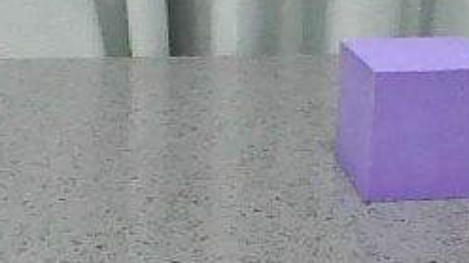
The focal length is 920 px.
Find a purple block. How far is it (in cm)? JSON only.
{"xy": [424, 101], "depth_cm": 39.4}
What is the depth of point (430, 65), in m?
0.398
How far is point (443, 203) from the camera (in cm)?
40.7
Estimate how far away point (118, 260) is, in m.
0.357
